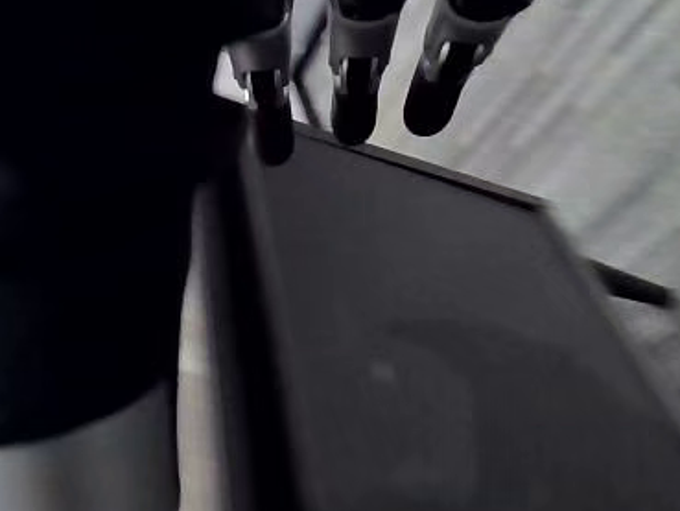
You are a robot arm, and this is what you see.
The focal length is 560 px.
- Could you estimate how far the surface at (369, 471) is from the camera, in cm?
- 29.6cm.
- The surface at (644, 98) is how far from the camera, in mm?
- 764mm.
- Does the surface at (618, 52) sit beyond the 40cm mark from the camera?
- Yes.
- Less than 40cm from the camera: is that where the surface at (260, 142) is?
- Yes.
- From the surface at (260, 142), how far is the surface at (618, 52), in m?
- 0.793m.
